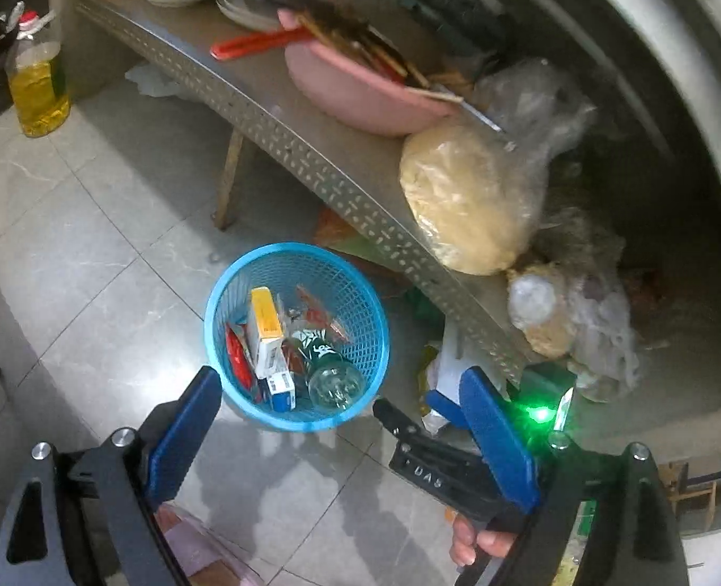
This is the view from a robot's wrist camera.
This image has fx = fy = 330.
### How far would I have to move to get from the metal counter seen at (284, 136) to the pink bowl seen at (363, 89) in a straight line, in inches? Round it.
Best guess: 4 in.

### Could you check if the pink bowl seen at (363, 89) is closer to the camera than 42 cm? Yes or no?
Yes

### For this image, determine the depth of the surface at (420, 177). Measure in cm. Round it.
I'd estimate 33 cm.

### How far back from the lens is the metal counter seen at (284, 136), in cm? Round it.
The metal counter seen at (284, 136) sits about 32 cm away.

